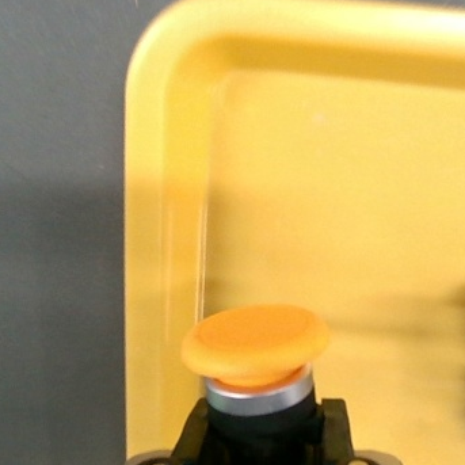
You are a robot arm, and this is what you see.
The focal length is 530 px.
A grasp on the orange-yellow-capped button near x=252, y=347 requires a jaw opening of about 0.04 m.
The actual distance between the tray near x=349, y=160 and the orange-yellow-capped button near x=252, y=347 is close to 0.10 m.
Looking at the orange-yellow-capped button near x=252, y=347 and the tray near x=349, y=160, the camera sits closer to the orange-yellow-capped button.
